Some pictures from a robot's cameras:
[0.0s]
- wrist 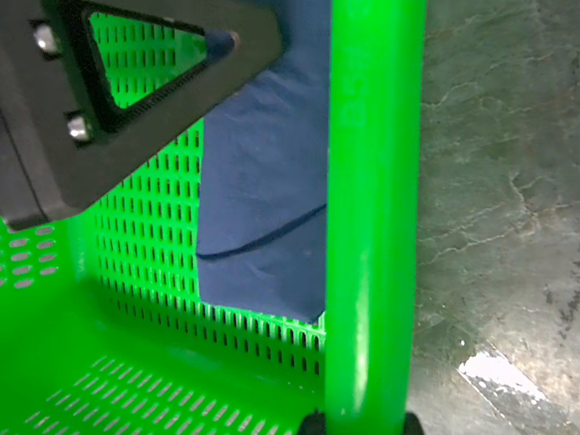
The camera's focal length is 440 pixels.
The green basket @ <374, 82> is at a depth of 66 millimetres.
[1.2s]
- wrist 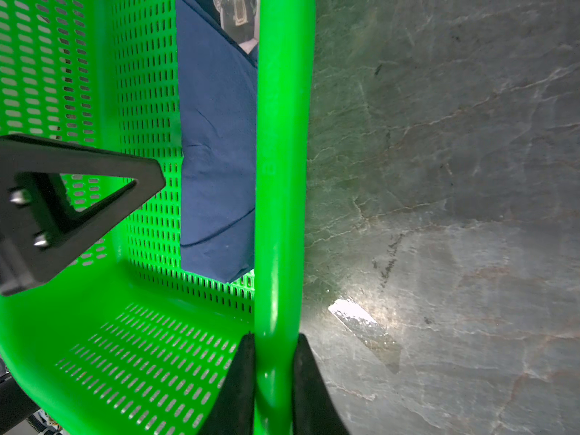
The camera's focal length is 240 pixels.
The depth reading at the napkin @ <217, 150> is 157 millimetres.
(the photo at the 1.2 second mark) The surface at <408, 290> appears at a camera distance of 161 millimetres.
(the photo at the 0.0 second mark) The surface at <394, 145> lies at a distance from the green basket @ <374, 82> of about 10 millimetres.
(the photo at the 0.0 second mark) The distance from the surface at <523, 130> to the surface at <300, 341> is 125 millimetres.
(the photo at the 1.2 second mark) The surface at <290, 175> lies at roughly 69 millimetres from the camera.
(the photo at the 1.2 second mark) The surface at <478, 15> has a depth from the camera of 127 millimetres.
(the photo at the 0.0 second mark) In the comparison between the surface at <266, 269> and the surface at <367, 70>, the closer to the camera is the surface at <367, 70>.
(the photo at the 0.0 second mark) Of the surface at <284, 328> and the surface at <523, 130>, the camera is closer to the surface at <523, 130>.
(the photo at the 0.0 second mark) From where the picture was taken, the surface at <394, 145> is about 68 millimetres away.
